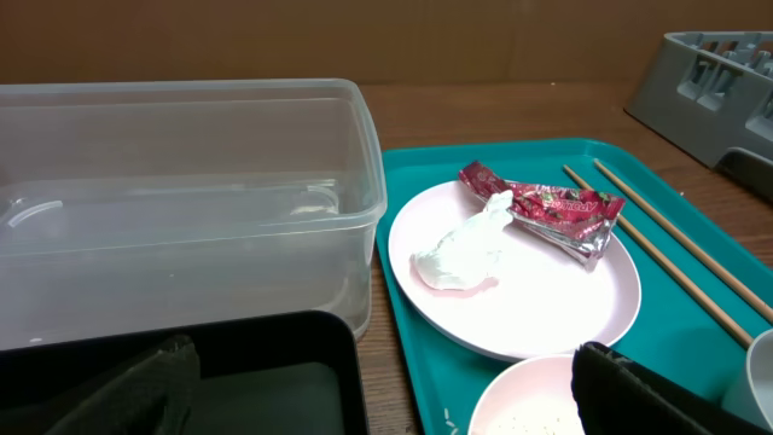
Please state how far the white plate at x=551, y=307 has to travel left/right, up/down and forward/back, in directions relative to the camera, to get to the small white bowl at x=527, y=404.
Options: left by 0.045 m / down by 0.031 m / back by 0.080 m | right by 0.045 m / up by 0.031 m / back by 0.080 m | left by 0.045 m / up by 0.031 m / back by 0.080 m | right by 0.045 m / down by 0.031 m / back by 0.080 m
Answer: left by 0.045 m / down by 0.031 m / back by 0.080 m
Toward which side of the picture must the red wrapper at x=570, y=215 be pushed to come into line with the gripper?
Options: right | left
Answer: left
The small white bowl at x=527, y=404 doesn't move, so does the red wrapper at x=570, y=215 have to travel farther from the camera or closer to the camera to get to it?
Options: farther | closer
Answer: closer
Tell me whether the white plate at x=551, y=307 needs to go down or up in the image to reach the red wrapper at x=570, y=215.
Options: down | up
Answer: up
